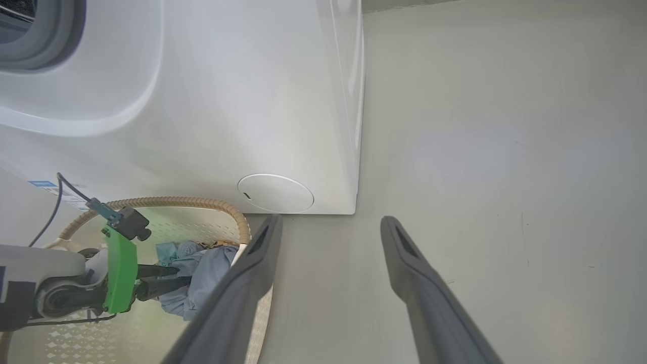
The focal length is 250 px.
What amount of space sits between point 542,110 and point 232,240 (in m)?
0.558

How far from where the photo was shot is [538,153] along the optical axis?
1.244 feet

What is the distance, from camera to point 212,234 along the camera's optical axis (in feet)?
1.103

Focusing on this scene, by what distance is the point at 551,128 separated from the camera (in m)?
0.401

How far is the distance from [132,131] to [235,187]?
0.422 ft

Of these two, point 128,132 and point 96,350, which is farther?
point 96,350

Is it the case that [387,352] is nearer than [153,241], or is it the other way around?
[387,352]

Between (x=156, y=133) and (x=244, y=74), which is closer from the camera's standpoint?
(x=244, y=74)

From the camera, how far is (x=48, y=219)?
527mm

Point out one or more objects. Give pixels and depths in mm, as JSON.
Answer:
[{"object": "washing machine", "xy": [227, 101], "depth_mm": 211}, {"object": "grey rubber seal", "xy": [56, 35], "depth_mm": 190}, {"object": "round cover", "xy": [275, 193], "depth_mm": 330}]

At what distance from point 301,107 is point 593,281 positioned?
14.81 inches

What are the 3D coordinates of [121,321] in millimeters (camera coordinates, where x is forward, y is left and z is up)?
(345, 293, -199)

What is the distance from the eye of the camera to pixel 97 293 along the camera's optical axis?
0.769ft

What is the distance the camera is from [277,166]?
11.08 inches

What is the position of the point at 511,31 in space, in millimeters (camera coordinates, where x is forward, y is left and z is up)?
(588, -460, 377)

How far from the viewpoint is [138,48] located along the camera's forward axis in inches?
7.66

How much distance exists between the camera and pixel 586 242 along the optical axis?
29.4 cm

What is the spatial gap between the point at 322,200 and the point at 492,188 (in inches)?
9.84
